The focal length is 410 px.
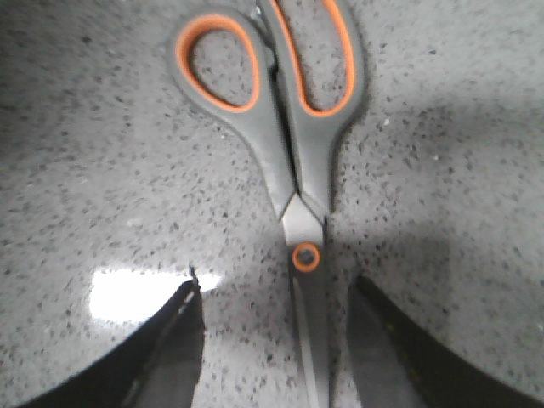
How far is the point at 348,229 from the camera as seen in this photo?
17.2cm

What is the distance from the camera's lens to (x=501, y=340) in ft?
0.543

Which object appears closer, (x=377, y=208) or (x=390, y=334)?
(x=390, y=334)

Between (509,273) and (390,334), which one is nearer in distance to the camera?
(390,334)

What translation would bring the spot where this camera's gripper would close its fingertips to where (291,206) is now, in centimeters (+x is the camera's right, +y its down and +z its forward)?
(0.6, -2.7, 4.9)

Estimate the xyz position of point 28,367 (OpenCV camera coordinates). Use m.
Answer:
(-0.102, 0.071, 0.173)

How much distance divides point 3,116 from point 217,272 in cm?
11.4

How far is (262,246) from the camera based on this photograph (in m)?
0.173

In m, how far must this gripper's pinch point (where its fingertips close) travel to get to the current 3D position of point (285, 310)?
0.055

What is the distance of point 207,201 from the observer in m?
0.175

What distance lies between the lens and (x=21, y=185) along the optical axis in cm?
17.8

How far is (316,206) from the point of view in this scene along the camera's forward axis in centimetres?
16.6

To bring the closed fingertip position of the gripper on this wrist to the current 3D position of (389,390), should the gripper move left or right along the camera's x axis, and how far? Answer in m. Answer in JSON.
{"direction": "right", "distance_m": 0.021}

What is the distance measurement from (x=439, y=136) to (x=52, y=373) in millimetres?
187

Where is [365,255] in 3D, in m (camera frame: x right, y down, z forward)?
(0.037, 0.025, 0.171)

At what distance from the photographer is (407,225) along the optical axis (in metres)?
0.171

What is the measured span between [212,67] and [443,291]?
0.133 m

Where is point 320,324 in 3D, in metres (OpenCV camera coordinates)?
(0.018, 0.050, 0.162)

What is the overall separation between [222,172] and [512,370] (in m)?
0.140

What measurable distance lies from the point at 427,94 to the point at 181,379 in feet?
0.471

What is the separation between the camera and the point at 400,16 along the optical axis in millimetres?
178

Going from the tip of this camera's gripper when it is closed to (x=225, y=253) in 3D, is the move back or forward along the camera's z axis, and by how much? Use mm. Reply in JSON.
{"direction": "forward", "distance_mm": 56}

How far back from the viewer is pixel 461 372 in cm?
7.1

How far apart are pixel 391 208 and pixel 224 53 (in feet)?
0.316
